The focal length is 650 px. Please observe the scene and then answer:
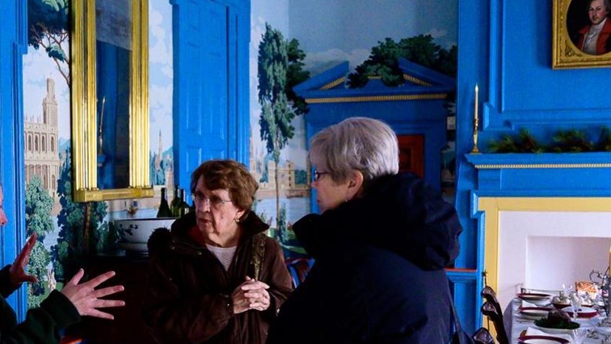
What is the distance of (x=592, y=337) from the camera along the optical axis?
3390 mm

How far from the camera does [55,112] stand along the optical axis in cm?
327

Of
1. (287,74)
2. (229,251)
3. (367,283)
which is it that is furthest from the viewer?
(287,74)

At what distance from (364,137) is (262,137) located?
4.47 m

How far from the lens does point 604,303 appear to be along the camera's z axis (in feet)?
13.1

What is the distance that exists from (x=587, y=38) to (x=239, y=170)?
427cm

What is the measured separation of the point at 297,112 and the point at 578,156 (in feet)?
9.21

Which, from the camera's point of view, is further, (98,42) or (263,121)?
(263,121)

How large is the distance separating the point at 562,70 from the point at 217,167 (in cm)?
422

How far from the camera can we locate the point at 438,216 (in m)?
1.48

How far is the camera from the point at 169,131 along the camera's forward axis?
441 cm

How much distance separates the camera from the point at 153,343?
312 centimetres

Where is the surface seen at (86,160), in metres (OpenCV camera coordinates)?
(-1.13, -0.06, 3.45)

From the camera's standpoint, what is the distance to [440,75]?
6150 millimetres

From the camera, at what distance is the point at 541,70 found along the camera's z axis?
18.3ft

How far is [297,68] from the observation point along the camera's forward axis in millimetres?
6730

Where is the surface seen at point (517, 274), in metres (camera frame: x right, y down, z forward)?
(1.88, 0.91, 5.65)

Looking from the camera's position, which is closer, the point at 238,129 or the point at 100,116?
the point at 100,116

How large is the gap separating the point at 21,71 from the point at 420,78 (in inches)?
160

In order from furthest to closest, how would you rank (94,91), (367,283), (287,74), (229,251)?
(287,74) → (94,91) → (229,251) → (367,283)

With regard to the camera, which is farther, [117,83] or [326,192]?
[117,83]

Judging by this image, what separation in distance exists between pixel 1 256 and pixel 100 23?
134cm

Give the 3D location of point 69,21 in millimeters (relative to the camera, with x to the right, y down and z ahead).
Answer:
(-1171, -752, 3344)
